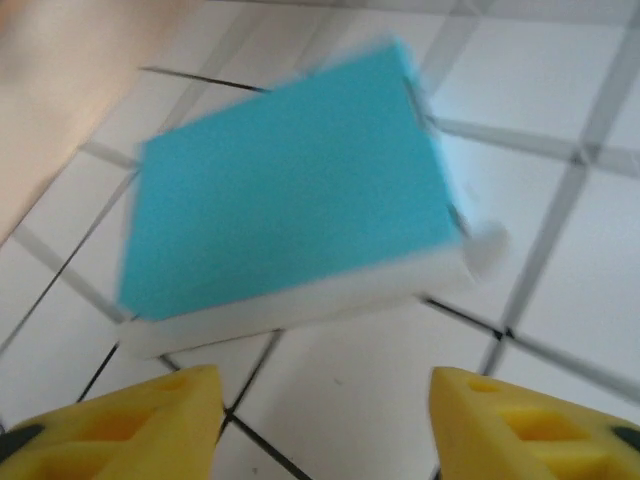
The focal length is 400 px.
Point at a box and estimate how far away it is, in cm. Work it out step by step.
Location: (290, 190)
Endpoints: (117, 287), (441, 158)
Span in the image = √((441 − 117)² + (287 − 158)²) = 349 px
Real span ≈ 19.7 cm
Depth = focal length × real span / span in the image = 400 × 19.7 / 349 = 22.6 cm
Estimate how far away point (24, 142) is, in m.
0.345
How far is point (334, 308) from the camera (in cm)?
21.0
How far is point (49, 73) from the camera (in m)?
0.342
